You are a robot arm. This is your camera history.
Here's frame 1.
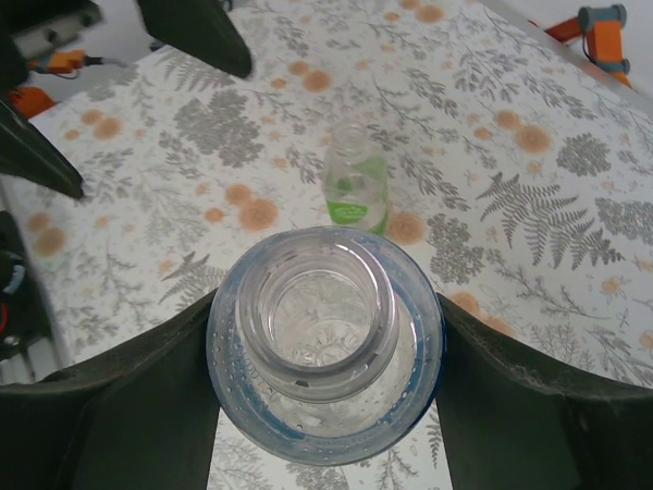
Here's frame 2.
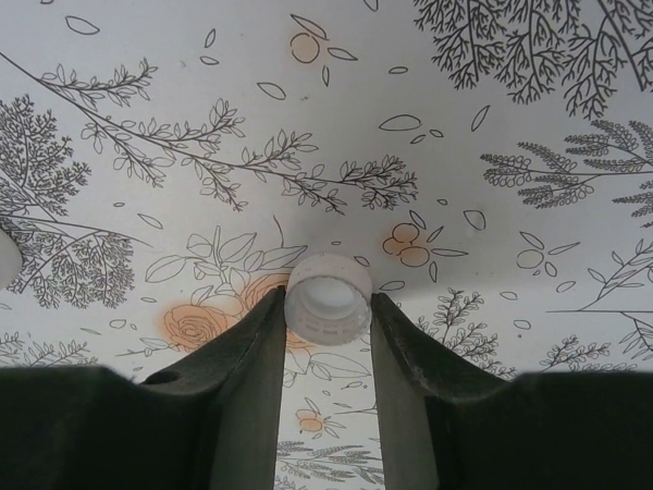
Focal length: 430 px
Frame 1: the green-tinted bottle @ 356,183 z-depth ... 15 inches
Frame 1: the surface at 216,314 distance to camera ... 5 inches
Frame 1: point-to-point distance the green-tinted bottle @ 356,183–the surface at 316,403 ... 11 inches
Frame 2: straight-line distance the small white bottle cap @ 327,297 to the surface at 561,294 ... 3 inches
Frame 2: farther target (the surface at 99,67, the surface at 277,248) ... the surface at 277,248
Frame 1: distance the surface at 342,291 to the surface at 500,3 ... 27 inches
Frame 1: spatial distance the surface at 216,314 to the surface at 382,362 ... 2 inches
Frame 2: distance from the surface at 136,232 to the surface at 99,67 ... 2 inches
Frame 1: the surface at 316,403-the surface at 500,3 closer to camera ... the surface at 316,403
